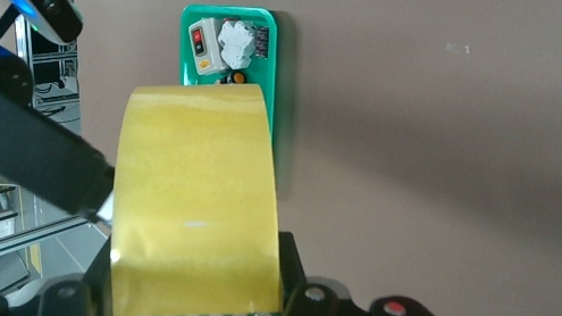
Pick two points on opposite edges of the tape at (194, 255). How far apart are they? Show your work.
True size ≈ 5.0 cm
Edges: (114, 225), (276, 225)
Size in the image = 276 - 114 = 162 px
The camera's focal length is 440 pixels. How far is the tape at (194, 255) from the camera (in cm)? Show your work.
Depth = focal length * true size / size in the image = 440 * 5.0 / 162 = 13.6 cm
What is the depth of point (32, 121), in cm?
21.9
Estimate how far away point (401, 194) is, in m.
0.614
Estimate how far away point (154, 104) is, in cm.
16.0
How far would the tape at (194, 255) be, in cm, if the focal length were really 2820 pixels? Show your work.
Depth = focal length * true size / size in the image = 2820 * 5.0 / 162 = 87.0 cm
